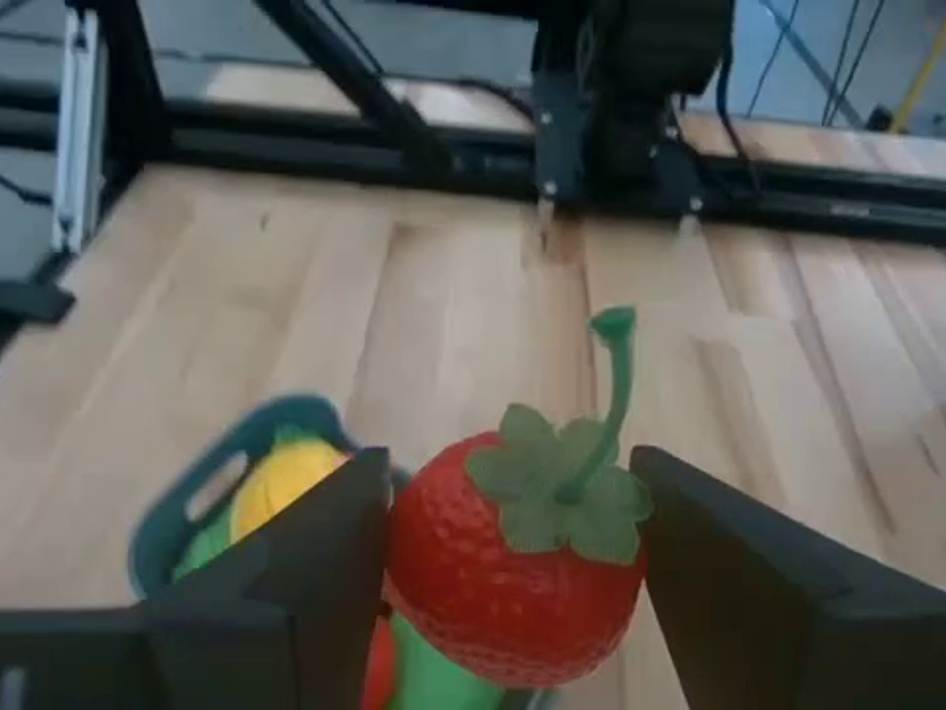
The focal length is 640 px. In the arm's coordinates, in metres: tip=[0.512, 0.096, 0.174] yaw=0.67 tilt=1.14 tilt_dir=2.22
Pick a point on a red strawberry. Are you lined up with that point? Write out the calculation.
Red strawberry: pixel (519, 553)
Going straight down, the gripper lands at: (515, 467)
Gap right in the image ~ -0.001 m
Gap up in the image ~ -0.019 m
Image right, in the arm's axes = (cos(yaw), sin(yaw)) = (cos(0.67), sin(0.67)) = (0.784, 0.621)
Image up, in the arm's axes = (-sin(yaw), cos(yaw)) = (-0.621, 0.784)
Move = gap right * image right + gap up * image up = -0.001 * (0.784, 0.621) + (-0.019) * (-0.621, 0.784) = (0.011, -0.016) m
Target = tip + move = (0.512, 0.096) + (0.011, -0.016) = (0.523, 0.080) m
Distance to move = sqrt(0.011**2 + (-0.016)**2) = 0.019 m
Lined up (within 0.02 m)? 0.019 < 0.02, so yes
